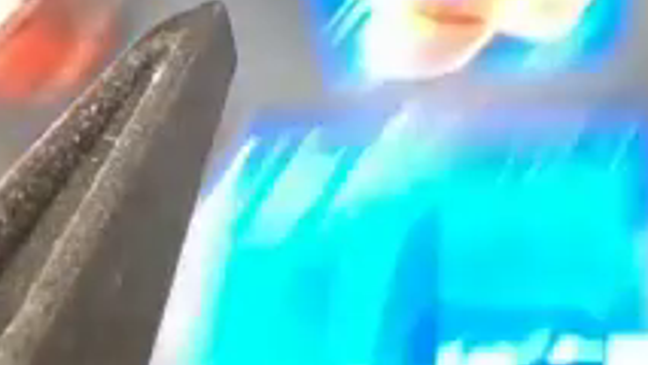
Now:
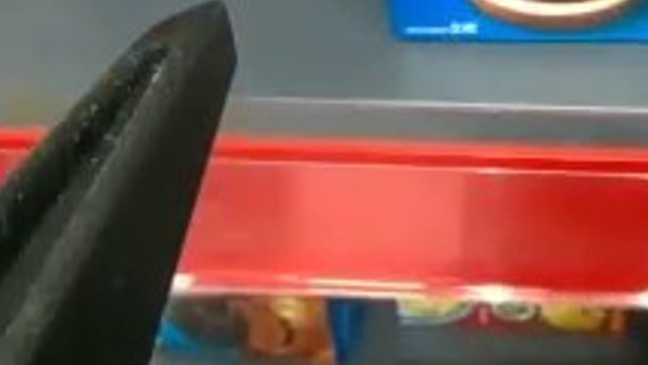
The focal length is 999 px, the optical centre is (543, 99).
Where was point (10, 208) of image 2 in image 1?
on the gripper
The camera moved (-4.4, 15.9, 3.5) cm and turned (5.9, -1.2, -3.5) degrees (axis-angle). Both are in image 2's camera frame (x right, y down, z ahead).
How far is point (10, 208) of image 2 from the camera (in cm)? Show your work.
Same point in image 1: it moves with the camera, so can't triangulate
Depth: about 8.9 cm
